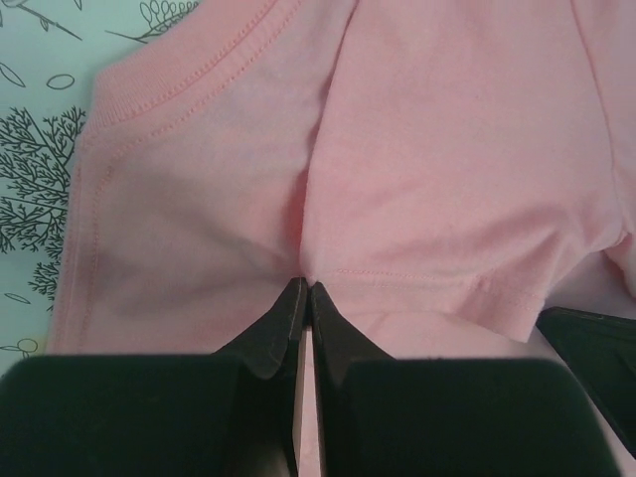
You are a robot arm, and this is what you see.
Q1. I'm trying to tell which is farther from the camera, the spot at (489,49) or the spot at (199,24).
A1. The spot at (489,49).

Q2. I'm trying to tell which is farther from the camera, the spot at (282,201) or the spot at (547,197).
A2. The spot at (547,197).

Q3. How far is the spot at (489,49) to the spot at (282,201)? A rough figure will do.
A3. About 4 inches.

